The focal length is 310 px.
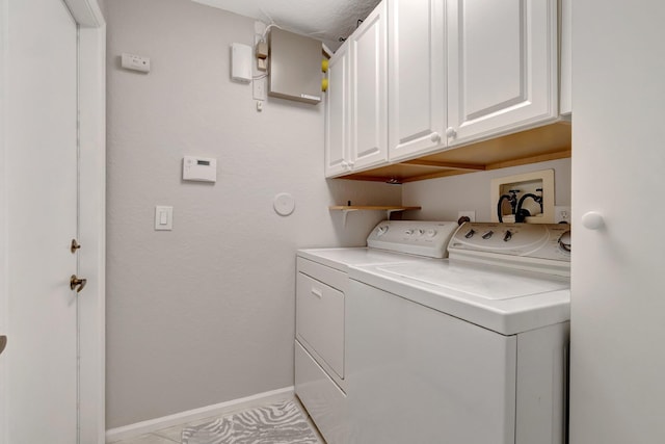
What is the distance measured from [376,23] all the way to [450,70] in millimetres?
638

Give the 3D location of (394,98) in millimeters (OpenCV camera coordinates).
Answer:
(293, -586, 1451)

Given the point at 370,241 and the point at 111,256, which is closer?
the point at 111,256

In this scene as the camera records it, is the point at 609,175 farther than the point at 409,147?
No

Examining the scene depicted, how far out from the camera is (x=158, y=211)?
66.9 inches

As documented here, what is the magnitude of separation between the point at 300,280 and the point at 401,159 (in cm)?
99

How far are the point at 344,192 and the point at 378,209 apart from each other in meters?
0.27

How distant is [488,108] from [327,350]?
1.29m

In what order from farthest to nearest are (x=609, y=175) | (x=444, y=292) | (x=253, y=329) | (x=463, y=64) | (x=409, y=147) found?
(x=253, y=329)
(x=409, y=147)
(x=463, y=64)
(x=444, y=292)
(x=609, y=175)

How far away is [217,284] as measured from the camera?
184 centimetres

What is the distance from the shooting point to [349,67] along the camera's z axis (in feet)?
5.96

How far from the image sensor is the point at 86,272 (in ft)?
4.73

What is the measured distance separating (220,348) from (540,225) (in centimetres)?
180

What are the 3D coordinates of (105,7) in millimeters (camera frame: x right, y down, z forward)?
(-1154, -1088, 1557)

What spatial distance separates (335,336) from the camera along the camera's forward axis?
148cm

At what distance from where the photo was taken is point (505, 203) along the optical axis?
151cm

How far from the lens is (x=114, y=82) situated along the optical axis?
160 cm

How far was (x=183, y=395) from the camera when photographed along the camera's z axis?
5.80ft

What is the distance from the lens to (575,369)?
0.70m

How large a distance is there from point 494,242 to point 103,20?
2.08 meters

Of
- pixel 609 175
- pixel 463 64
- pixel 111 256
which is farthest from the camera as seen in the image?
pixel 111 256

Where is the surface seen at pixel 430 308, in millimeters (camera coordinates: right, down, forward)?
(278, 244, 868)

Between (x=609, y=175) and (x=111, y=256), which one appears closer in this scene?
(x=609, y=175)
